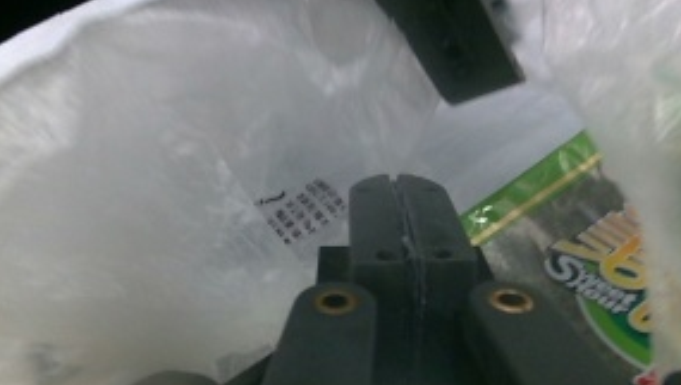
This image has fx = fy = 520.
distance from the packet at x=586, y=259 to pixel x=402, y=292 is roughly 3.8 inches
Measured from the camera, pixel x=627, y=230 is 6.0 inches away.
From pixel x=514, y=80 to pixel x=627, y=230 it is 2.2 inches.
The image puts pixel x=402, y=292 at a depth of 2.9 inches.
